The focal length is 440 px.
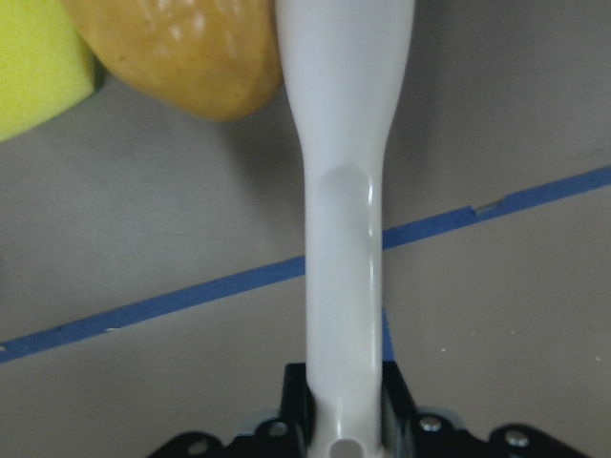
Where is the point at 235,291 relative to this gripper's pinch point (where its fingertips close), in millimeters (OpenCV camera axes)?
(-45, -30, 44)

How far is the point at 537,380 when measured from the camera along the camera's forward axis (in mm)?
258

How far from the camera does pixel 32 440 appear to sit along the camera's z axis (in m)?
0.221

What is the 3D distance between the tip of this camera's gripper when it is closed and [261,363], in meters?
0.072

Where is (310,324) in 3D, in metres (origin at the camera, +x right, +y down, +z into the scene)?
(0.001, 0.029, 0.138)

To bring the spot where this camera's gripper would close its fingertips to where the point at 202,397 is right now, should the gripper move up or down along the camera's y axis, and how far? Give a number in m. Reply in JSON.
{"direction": "down", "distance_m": 0.027}

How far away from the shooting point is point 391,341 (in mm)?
230

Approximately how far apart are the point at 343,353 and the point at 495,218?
0.119m

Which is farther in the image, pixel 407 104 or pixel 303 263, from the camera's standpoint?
pixel 303 263

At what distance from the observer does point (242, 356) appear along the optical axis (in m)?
0.219

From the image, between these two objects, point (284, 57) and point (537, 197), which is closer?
point (284, 57)

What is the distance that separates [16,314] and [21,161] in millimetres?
70

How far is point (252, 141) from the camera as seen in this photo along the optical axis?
17.9 cm

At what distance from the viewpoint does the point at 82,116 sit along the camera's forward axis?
0.166 m

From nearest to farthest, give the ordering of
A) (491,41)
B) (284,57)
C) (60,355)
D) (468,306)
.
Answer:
(284,57) < (491,41) < (60,355) < (468,306)

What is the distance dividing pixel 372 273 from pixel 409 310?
9.9cm

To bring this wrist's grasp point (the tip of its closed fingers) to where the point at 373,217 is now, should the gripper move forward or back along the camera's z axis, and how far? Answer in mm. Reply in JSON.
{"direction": "back", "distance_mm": 26}

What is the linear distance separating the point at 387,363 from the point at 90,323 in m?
0.133

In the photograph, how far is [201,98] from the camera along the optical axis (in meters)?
0.142

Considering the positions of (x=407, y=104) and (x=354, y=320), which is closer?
(x=354, y=320)

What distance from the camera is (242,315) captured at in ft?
0.690

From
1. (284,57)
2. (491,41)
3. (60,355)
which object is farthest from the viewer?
(60,355)

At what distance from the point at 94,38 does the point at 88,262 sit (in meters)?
0.095

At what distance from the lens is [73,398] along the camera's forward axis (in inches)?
8.44

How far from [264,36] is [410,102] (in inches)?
3.01

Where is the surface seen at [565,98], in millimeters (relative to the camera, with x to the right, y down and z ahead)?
(113, -58, 193)

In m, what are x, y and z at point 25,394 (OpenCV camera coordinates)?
(-0.134, 0.078, 0.210)
